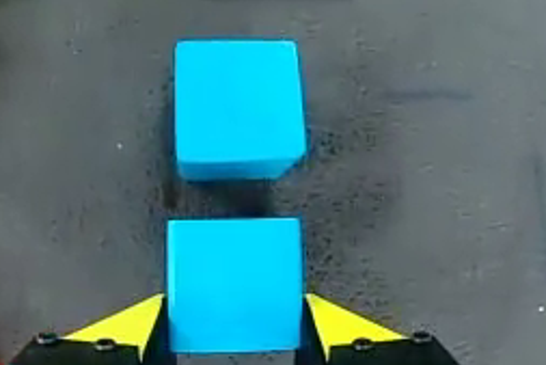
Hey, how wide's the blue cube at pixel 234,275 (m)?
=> Roughly 0.030 m.
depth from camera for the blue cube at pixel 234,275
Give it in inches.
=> 3.8 in or so.
